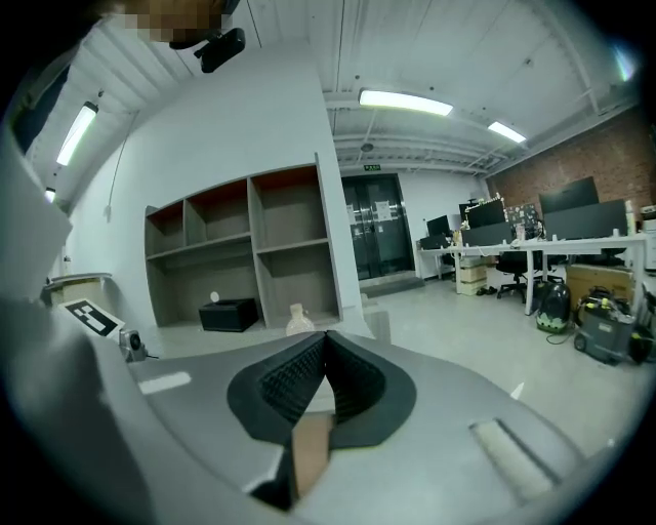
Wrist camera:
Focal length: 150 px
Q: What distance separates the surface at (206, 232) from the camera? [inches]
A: 24.1 inches
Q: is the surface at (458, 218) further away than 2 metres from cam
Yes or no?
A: yes
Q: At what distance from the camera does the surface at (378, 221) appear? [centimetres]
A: 331.5 centimetres
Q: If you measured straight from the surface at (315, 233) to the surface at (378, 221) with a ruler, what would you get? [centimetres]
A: 302.1 centimetres
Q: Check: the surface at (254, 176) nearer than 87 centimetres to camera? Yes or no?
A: yes
